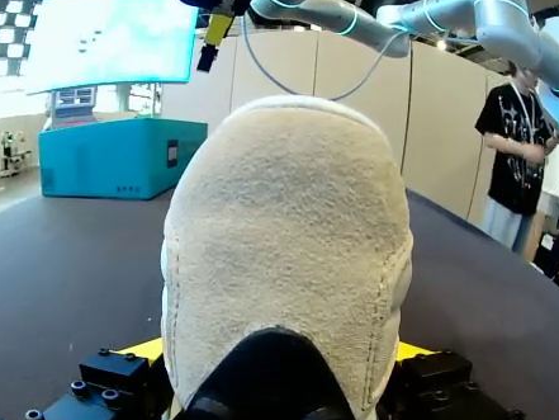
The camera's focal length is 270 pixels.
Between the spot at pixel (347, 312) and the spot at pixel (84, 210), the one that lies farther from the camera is the spot at pixel (84, 210).
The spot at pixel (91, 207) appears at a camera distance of 37 centimeters.
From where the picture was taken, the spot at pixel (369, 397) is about 6 centimeters away.
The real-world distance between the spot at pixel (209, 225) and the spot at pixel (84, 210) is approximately 41 centimeters.
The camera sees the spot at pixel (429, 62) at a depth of 179 centimeters.
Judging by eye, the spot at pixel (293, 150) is 7 centimeters from the camera.
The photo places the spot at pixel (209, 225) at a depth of 7 centimeters.
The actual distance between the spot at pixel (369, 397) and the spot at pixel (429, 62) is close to 252 centimeters.
